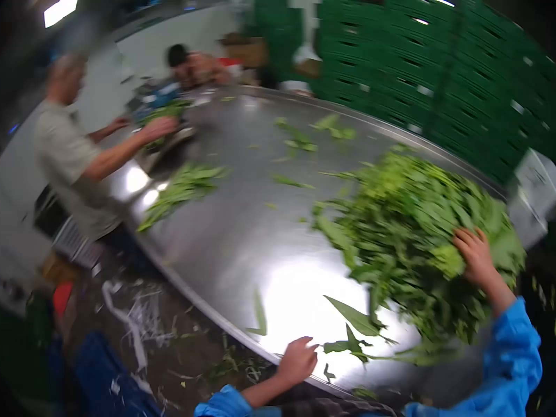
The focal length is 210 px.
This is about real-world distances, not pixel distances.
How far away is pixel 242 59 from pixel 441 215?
8.417 feet

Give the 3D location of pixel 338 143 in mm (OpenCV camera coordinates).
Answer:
(266, -288, 886)

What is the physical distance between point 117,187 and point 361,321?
1915 millimetres

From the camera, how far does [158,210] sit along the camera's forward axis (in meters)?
0.74

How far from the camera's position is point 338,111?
1.02 meters

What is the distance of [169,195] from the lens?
2.619 feet

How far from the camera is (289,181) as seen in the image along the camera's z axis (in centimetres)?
77.5

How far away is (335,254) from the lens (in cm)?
61.7

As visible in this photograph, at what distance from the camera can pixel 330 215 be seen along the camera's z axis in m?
0.67

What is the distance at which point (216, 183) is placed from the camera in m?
0.80

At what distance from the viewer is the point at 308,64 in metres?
2.21

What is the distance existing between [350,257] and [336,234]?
83 mm

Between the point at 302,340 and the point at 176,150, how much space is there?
0.97 metres

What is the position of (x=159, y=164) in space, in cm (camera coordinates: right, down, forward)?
(-60.0, -22.6, 94.2)

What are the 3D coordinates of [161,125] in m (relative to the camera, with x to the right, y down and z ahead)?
(-0.474, -0.336, 0.724)

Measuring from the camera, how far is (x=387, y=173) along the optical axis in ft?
1.64

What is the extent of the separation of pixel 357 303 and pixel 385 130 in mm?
804

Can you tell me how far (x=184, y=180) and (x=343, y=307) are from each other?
75.7 cm
